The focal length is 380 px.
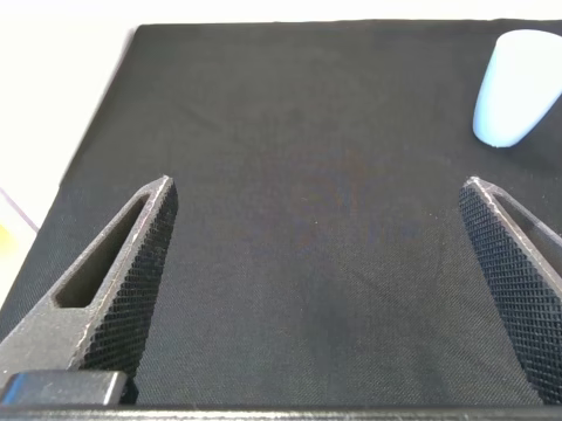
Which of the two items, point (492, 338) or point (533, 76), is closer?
point (492, 338)

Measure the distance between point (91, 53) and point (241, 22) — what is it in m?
0.241

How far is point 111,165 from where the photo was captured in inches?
16.63

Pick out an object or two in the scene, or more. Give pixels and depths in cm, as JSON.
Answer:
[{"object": "blue cup", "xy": [522, 88], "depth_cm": 35.1}]

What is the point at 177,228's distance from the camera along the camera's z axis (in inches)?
14.50

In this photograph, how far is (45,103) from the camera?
16.61 inches

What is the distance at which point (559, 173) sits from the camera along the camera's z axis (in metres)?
0.395

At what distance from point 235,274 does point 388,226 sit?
15.1cm

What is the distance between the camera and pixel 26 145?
0.402 meters

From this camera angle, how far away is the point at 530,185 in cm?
38.6

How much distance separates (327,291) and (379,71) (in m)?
0.338

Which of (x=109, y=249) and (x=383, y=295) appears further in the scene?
(x=383, y=295)

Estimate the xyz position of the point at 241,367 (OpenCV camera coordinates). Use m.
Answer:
(-0.030, 0.120, 0.289)

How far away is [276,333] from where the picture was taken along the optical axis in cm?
30.4

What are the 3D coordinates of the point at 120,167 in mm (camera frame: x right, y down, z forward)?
(-179, -48, 421)

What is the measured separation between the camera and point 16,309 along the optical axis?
32.0 centimetres

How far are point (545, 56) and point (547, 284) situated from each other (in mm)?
395

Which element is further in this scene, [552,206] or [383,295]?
[552,206]
